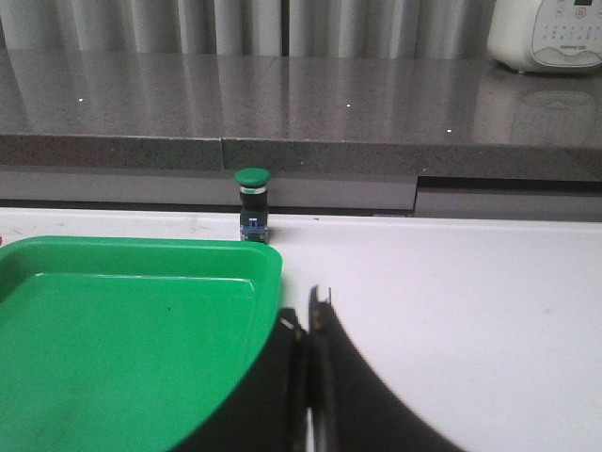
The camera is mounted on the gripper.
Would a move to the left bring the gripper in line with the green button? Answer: Yes.
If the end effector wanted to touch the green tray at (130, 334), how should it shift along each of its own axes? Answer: The gripper should go 0.137 m left, 0.147 m down and 0.213 m forward.
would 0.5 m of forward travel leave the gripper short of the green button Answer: No.
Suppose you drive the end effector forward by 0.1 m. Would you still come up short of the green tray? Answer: Yes.
